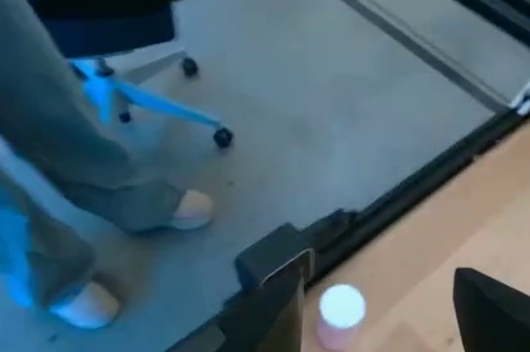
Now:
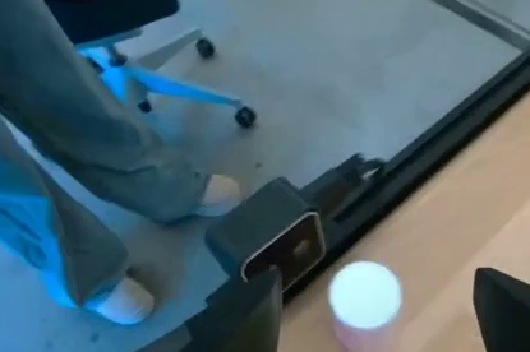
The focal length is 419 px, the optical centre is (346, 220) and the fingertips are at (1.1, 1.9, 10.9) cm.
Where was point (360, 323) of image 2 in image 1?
[337, 324]
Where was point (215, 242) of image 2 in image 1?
[242, 264]
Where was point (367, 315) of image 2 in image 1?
[339, 320]
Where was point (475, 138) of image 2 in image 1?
[424, 199]
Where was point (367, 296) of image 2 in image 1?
[340, 306]
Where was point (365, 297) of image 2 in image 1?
[339, 307]
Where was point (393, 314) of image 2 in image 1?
[358, 321]
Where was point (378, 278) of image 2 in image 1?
[349, 295]
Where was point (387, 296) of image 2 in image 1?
[355, 307]
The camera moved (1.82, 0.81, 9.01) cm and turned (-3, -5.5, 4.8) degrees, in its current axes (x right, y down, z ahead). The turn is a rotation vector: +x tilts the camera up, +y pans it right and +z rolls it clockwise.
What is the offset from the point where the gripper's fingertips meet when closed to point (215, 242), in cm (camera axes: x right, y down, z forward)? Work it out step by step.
Same point in image 1: (242, 264)
Lens distortion: small
With the camera's turn undone = (242, 264) rotated by (3, 5.5, -4.8) degrees = (287, 248)
Parallax in x = 287 − 215 = 72 px
Pixels from centre = 287 − 346 = -59 px
Depth = (focal length × move right − pixels from centre × move ahead) / parallax = (419 × 1.82 − (-59) × 9.01) / 72 = (762.58 − (-531.59)) / 72 = 1294.17 / 72 = 18.0 cm
Right of the camera = (x − centre x) × depth / focal length = (215 − 346) × 18.0 / 419 = -5.6 cm
Down from the camera = (y − centre y) × depth / focal length = (242 − 220) × 18.0 / 419 = 0.9 cm
Offset = (right, down, depth) − fingertips = (-5.6, 0.9, 18.0) − (1.1, 1.9, 10.9) = (-6.7, -1.0, 7.1) cm
Would closing now pinch that exact spot? no
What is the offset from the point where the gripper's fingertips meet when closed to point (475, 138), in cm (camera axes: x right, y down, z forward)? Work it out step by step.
Same point in image 1: (424, 199)
Lens distortion: small
With the camera's turn undone = (424, 199) rotated by (3, 5.5, -4.8) degrees = (464, 168)
Parallax in y = 168 − 138 = 30 px
Pixels from centre = 168 − 220 = -52 px
Depth = (focal length × move down − pixels from centre × move ahead) / parallax = (419 × 0.81 − (-52) × 9.01) / 30 = (339.39 − (-468.52)) / 30 = 807.91 / 30 = 26.9 cm
Right of the camera = (x − centre x) × depth / focal length = (475 − 346) × 26.9 / 419 = 8.3 cm
Down from the camera = (y − centre y) × depth / focal length = (138 − 220) × 26.9 / 419 = -5.3 cm
Offset = (right, down, depth) − fingertips = (8.3, -5.3, 26.9) − (1.1, 1.9, 10.9) = (7.2, -7.2, 16.0) cm
Would closing now pinch that exact spot? no
